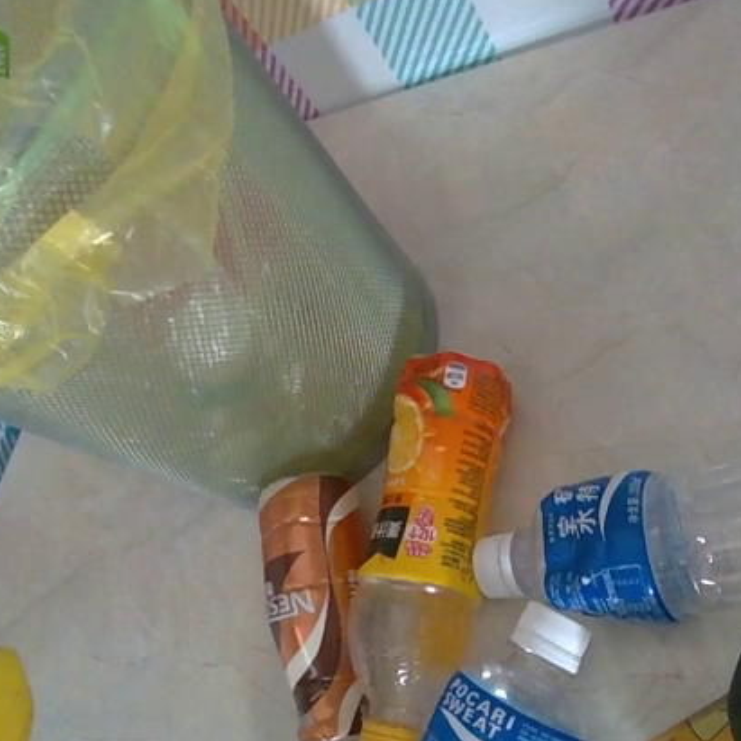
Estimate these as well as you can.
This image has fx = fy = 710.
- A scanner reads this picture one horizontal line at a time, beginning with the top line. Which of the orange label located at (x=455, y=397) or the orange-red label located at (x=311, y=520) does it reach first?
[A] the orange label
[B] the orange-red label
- A
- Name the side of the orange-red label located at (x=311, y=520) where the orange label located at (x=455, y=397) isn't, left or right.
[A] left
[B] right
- A
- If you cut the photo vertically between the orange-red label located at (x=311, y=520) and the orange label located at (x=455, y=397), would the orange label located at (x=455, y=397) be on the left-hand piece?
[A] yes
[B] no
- B
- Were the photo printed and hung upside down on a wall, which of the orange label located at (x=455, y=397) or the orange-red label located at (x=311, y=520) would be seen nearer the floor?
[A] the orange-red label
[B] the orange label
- B
